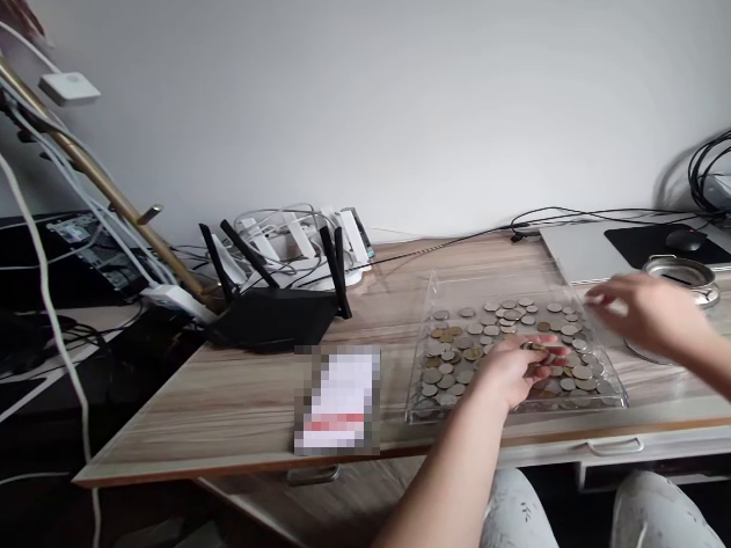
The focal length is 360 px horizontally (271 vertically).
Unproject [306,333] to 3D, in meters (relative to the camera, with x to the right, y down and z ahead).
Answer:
(-0.079, 0.117, 0.642)

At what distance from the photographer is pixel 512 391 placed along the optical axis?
373 millimetres

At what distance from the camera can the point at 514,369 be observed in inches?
14.83

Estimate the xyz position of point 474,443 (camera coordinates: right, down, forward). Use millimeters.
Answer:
(102, 202, 348)

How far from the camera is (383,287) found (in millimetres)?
838

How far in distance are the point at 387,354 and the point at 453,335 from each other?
10.0 centimetres

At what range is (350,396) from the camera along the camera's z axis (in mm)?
504

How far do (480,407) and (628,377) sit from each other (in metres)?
0.210

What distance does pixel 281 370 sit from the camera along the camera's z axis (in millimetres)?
622

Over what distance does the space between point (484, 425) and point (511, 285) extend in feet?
1.111

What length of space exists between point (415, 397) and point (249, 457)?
191 millimetres

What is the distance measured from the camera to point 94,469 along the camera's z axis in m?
0.579

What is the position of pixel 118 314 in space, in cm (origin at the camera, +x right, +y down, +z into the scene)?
(-52.9, 10.4, 106.9)

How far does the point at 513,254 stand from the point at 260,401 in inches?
20.54

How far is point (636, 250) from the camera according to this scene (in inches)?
22.27

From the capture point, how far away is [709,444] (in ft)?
1.786

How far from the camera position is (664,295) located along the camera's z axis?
27.0 cm
